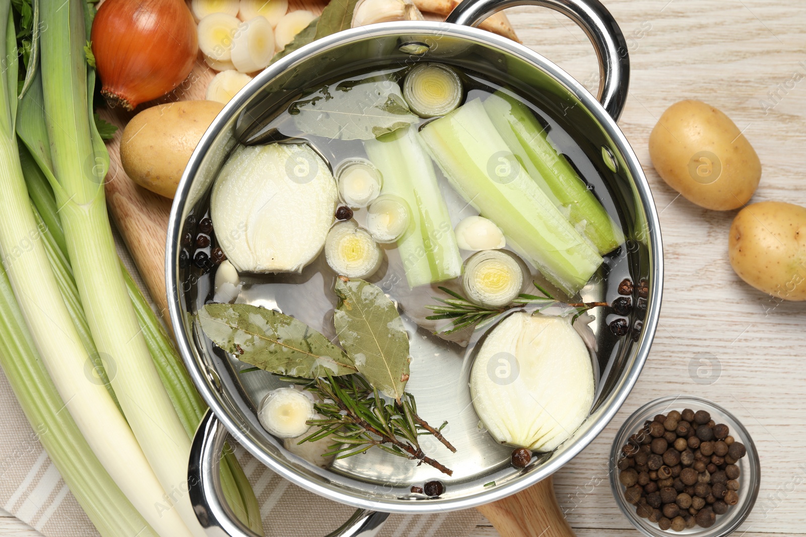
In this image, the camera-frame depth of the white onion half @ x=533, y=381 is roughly 338 millimeters.
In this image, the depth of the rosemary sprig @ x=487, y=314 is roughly 343 millimeters.
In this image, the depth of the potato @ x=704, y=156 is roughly 400 millimeters.
